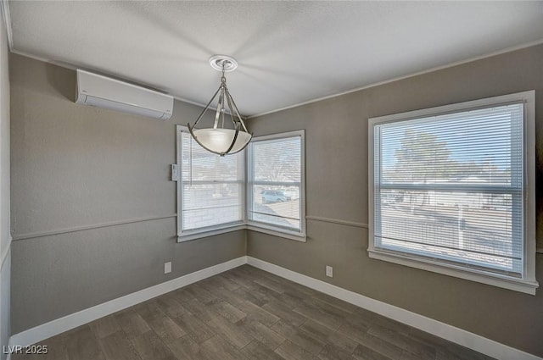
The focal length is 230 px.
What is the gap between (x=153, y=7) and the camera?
55.2 inches

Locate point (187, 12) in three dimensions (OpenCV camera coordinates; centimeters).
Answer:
(-52, -104, 145)

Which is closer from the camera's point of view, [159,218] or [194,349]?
[194,349]

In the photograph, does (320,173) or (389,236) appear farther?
(320,173)

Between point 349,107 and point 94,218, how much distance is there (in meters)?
3.03

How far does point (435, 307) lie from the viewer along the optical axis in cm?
218

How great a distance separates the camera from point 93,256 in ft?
7.83

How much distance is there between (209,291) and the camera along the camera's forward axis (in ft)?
9.77

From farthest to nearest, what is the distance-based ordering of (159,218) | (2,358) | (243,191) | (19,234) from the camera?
(243,191) > (159,218) > (19,234) > (2,358)

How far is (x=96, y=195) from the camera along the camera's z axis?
2387 millimetres

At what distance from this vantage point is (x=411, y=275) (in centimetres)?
233

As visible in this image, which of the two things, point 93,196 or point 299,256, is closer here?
point 93,196

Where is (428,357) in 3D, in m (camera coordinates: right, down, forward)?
(1.28, 1.45, 1.90)

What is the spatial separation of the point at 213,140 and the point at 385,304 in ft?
7.98

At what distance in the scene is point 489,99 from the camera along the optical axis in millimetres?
1903

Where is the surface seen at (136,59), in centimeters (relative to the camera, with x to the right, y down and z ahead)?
(-118, -105, 203)

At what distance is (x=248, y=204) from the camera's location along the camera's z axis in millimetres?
3895

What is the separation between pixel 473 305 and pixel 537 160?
4.20ft

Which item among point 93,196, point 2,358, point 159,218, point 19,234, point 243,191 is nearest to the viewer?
point 2,358

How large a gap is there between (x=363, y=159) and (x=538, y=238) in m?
1.47

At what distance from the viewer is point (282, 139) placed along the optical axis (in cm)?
343

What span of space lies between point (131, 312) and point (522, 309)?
11.7 feet

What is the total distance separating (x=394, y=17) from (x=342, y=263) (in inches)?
96.5
